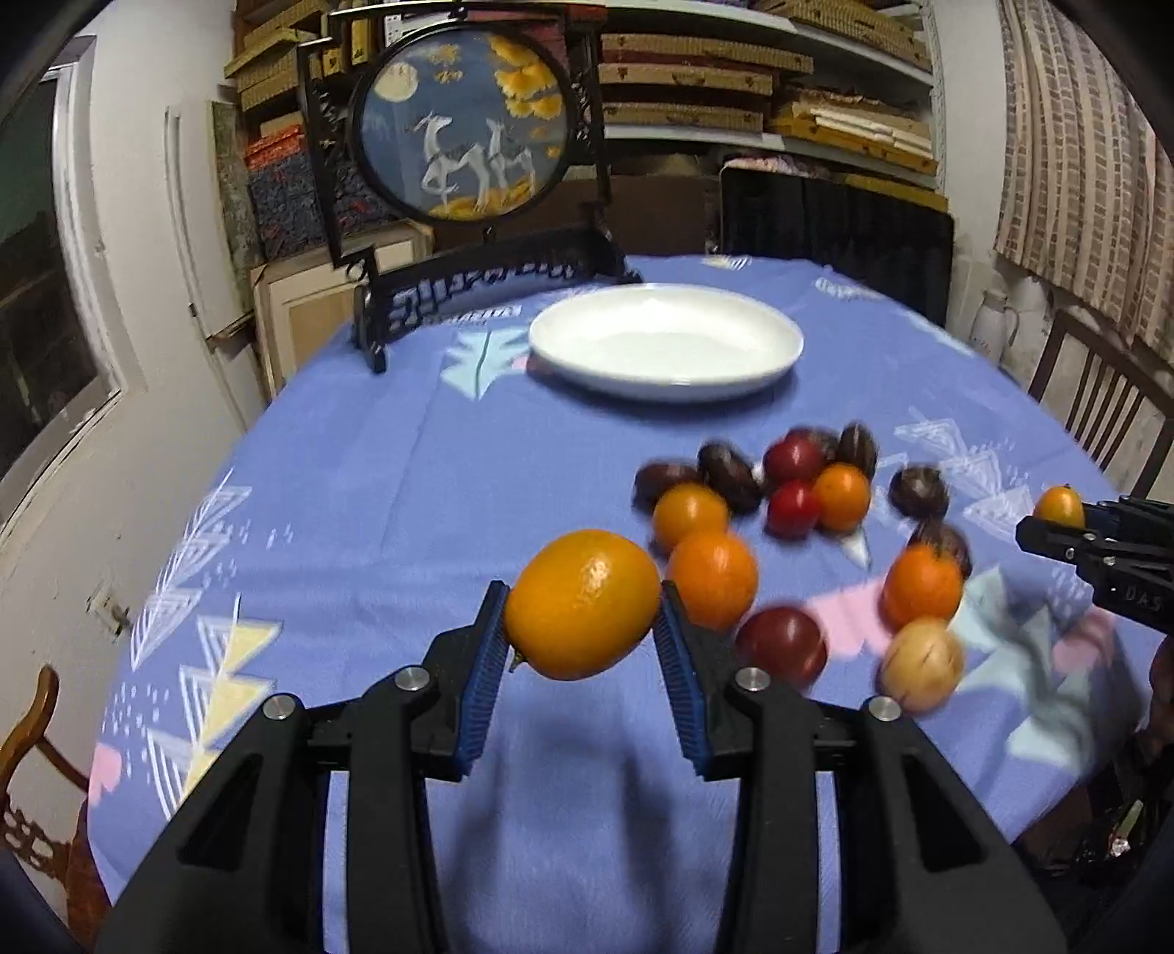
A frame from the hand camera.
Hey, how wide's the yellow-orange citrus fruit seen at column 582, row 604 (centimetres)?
3.9 cm
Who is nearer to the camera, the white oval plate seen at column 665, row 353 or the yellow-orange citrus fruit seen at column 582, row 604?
the yellow-orange citrus fruit
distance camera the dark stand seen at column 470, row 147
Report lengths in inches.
17.2 in
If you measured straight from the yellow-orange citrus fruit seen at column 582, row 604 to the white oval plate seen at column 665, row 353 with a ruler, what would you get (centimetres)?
36.1 cm
